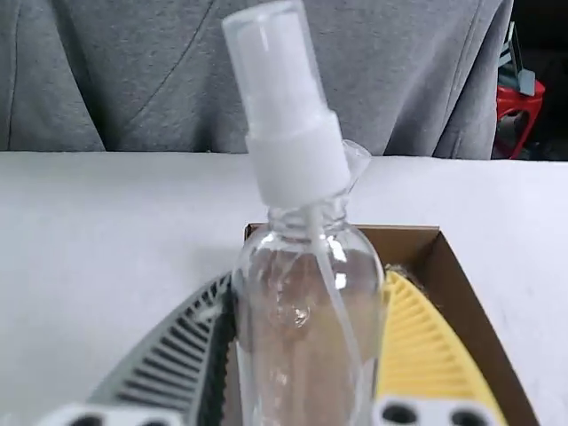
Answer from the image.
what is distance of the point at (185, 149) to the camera 47.8cm
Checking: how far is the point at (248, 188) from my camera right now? 42.5cm
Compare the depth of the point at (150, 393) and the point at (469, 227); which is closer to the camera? the point at (150, 393)
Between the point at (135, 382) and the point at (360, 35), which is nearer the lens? the point at (135, 382)
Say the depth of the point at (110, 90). 42.6cm
